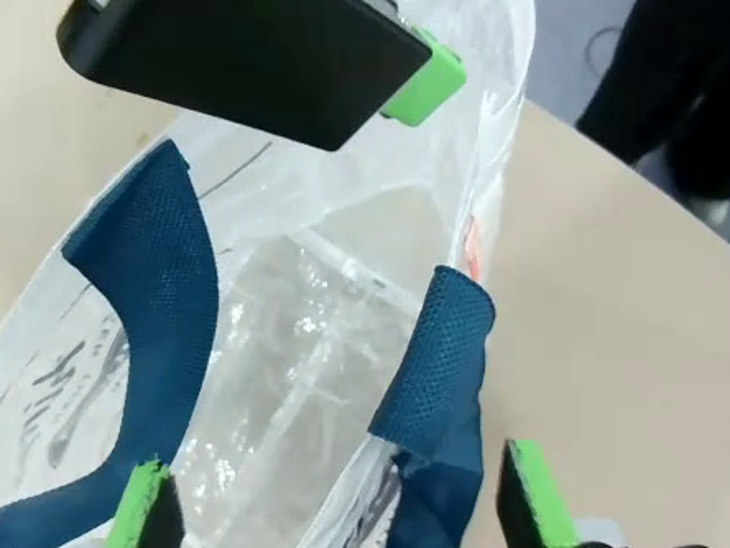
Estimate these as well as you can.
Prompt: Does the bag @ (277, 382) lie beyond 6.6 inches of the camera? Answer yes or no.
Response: yes

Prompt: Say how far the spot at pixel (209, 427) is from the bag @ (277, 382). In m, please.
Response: About 0.056 meters.

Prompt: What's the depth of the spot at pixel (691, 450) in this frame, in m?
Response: Looks like 0.335 meters.

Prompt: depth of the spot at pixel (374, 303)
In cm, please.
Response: About 38.7 centimeters.

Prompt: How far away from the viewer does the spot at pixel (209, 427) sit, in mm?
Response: Roughly 389 millimeters from the viewpoint.

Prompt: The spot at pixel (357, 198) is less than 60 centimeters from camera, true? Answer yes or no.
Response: yes

